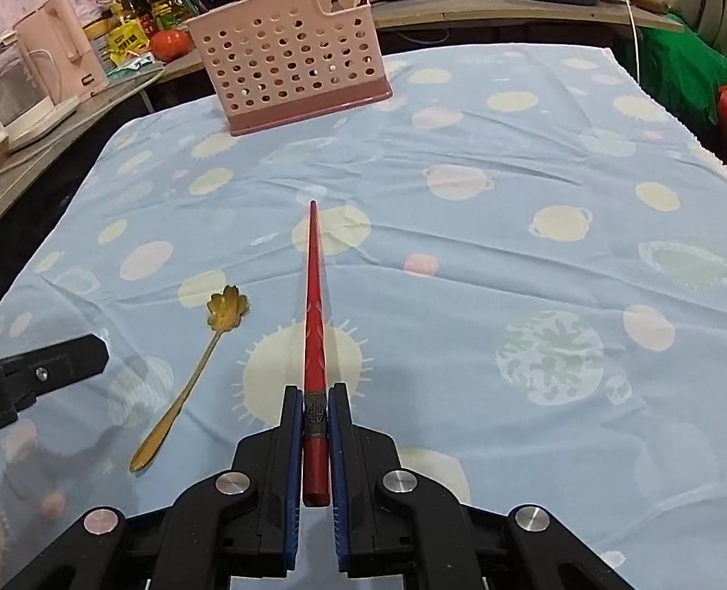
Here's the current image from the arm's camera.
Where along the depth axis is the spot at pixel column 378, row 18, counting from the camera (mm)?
Approximately 636 millimeters.
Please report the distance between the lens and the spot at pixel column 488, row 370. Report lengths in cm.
Approximately 18.3 centimeters.
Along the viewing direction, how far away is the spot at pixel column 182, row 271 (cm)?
Approximately 28.0 centimeters.
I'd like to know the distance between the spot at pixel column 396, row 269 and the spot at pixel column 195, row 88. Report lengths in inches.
Approximately 31.8 inches.
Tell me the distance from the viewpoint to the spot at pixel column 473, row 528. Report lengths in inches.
Approximately 2.8 inches.
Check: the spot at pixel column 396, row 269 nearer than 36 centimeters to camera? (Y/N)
Y.
